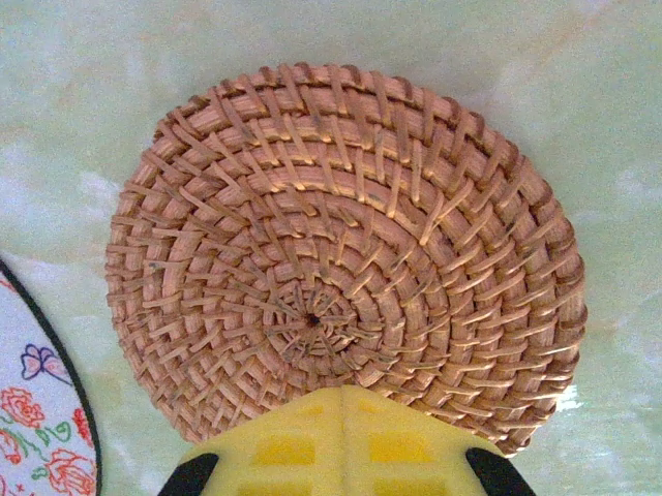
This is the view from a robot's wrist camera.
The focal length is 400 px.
How far back from the lens is pixel column 602, row 113? No need to be exact. Reply in plain English.
=> I'd estimate 0.07 m.
Along the viewing direction, how far away is pixel column 387, row 94? No need to be exact. Reply in plain English.
=> The camera is 0.07 m from pixel column 387, row 94.
Guess how far pixel column 60, row 238 is from the lens. No need to be exact. Reply in plain English.
=> Estimated at 0.10 m.
How big is the depth gap between pixel column 16, row 326 and pixel column 244, row 33? No need to be exact. Reply in plain English.
=> Something like 0.03 m.
how far is pixel column 244, row 33 from pixel column 602, row 113 in real life
No need to be exact. Reply in plain English.
=> About 0.07 m, straight-line.
Depth to pixel column 117, row 152, please. No need to be exact. Reply in plain English.
=> Around 0.09 m.
